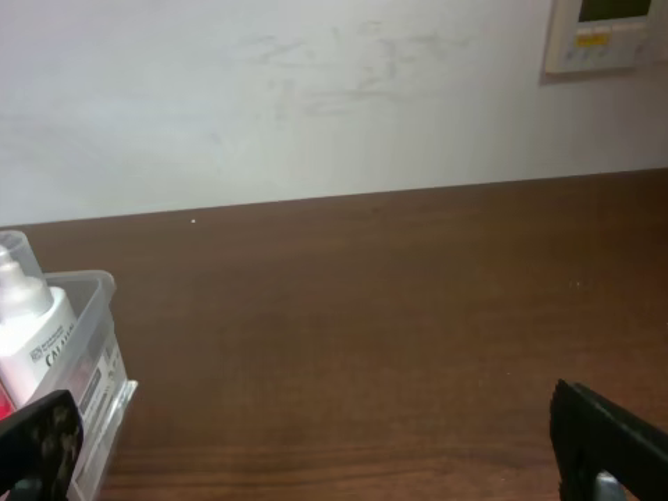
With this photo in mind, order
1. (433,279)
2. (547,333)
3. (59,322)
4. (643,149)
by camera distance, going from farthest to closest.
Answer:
(643,149) > (433,279) > (547,333) > (59,322)

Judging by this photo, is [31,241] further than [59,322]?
Yes

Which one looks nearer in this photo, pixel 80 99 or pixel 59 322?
pixel 59 322

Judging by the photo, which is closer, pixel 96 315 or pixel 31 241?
pixel 96 315

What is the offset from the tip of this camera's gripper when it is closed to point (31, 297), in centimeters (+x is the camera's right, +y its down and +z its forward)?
(-15.8, -0.9, 13.9)

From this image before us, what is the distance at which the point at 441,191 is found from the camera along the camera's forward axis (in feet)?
2.05

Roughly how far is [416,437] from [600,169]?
53.5 centimetres

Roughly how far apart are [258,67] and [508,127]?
33.3 cm

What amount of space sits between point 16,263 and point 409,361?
0.879 ft

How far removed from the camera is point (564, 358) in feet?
1.14

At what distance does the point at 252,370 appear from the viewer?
0.34 metres

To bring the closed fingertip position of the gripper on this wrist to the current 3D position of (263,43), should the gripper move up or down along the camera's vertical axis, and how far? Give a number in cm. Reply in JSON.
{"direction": "up", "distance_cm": 27.9}

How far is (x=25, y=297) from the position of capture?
9.10 inches

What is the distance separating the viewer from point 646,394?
0.32 meters

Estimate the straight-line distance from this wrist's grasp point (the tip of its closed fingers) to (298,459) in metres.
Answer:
0.20

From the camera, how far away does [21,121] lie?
53.2 cm

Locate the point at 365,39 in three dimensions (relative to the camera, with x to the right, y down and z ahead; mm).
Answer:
(36, -251, 539)

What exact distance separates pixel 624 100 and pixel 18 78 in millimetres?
759

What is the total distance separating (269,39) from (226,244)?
24.7cm

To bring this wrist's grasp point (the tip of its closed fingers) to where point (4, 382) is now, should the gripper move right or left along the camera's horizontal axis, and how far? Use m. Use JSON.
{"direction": "left", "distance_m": 0.172}

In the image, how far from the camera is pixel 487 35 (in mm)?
552

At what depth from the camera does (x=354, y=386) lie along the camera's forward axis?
327 millimetres

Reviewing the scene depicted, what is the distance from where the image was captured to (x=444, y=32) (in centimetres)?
54.5

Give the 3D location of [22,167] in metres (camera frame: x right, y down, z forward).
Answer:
(-0.410, -0.109, 0.559)

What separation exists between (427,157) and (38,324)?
0.51 metres

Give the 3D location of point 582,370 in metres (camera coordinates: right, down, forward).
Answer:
(0.176, 0.086, 0.335)

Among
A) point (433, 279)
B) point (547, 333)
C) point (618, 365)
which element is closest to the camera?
point (618, 365)
